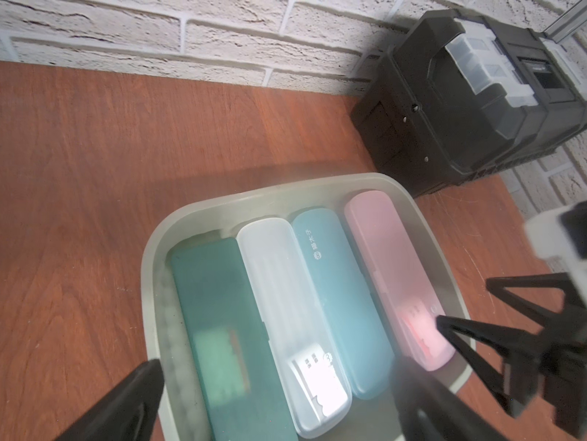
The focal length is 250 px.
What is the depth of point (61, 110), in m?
0.283
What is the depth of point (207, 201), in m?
0.240
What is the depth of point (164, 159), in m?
0.307
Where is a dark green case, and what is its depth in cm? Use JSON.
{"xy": [214, 305], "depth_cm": 24.3}
